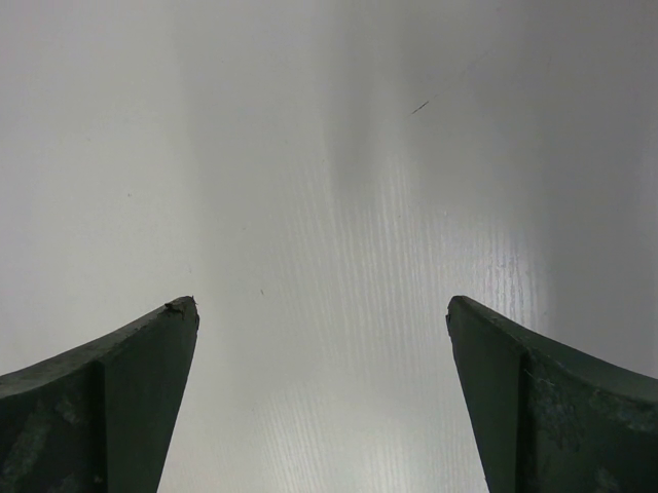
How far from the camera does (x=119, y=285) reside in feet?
1.240

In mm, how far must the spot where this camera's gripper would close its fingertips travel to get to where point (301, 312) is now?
160

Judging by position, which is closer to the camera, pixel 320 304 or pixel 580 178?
pixel 580 178

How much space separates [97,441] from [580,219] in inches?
8.67

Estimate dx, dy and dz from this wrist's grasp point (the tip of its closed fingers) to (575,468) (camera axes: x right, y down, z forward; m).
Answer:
(0.044, 0.017, -0.075)

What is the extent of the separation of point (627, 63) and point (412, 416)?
9.08 inches

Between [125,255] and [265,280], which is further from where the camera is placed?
[125,255]

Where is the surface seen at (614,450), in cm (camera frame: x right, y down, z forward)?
(4.1, 3.0, 6.4)

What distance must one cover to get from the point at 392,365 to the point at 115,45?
284 millimetres

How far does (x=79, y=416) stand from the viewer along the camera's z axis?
0.078 meters

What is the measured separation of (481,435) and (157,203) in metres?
0.281

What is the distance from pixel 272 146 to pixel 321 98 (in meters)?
0.044

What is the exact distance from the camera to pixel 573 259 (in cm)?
22.4

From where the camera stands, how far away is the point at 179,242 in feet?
1.092

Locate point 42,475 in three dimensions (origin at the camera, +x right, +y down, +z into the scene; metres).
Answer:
(-0.045, 0.036, 0.068)

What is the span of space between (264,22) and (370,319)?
7.41 inches

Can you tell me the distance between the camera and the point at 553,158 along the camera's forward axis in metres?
0.214

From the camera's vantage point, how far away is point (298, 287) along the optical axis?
0.300 metres

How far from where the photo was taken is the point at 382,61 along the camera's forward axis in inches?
9.13

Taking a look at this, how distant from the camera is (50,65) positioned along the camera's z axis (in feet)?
1.083

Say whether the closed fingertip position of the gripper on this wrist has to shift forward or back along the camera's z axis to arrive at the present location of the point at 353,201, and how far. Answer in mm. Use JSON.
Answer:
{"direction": "forward", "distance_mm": 115}

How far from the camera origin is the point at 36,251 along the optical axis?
41.2 centimetres

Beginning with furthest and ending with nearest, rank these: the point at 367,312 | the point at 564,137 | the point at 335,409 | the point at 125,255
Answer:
the point at 125,255 > the point at 335,409 > the point at 367,312 > the point at 564,137

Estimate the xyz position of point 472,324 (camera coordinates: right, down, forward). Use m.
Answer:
(0.040, 0.022, 0.125)

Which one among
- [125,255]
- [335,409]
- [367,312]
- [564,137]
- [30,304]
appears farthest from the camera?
[30,304]

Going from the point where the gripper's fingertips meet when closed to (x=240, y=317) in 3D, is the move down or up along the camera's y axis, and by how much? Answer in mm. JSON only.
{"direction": "down", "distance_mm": 33}

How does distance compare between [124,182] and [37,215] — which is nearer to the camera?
[124,182]
